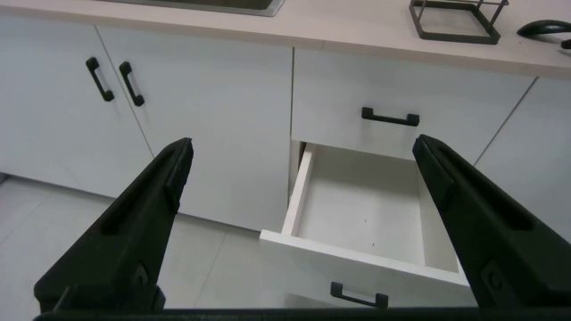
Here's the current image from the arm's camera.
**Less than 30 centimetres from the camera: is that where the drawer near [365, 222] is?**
Nope

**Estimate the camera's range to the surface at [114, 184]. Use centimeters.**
93.9

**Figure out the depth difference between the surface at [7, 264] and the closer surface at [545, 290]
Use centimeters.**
91.8

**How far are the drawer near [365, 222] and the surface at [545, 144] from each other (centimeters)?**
37.1

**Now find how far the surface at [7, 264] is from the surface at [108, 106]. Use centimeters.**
77.6

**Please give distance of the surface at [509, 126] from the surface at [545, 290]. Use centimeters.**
55.0

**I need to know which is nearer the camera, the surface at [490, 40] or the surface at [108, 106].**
surface at [490, 40]

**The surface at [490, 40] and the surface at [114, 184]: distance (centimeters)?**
104.0

